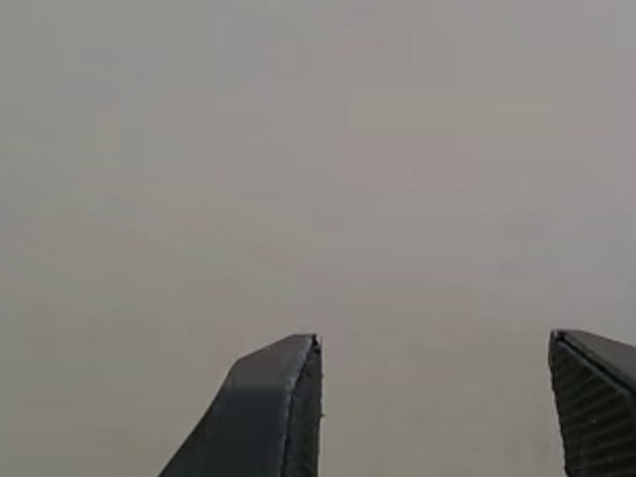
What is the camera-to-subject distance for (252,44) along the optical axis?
0.328 meters

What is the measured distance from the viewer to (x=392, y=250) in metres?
0.256

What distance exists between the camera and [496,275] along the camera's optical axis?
25.6cm

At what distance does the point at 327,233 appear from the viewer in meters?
0.258

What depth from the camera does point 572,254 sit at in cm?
26.8

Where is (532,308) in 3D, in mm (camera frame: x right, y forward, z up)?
(65, 248, -21)

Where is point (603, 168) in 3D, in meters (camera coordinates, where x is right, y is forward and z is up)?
(0.106, 0.307, 0.026)

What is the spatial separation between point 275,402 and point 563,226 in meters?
0.219

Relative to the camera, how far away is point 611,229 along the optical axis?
0.282 metres

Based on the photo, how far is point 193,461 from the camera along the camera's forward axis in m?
0.071

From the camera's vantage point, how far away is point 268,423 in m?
0.075

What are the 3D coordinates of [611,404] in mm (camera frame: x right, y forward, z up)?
(29, 79, -16)

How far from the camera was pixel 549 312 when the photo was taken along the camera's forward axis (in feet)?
0.812
